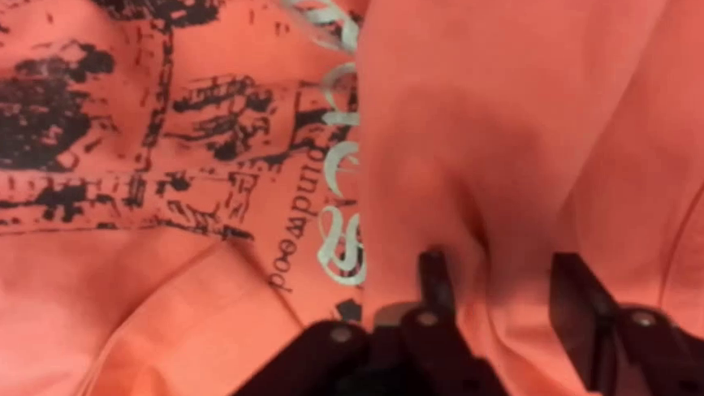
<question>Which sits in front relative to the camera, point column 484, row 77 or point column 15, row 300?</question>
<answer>Point column 484, row 77.</answer>
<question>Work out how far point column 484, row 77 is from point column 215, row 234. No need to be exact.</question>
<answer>10 cm.</answer>
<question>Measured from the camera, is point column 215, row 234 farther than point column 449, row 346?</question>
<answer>Yep.</answer>
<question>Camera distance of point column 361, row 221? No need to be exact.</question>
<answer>18 cm.</answer>
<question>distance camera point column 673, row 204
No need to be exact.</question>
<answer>18 cm.</answer>
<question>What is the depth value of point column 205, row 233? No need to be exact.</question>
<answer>20 cm.</answer>
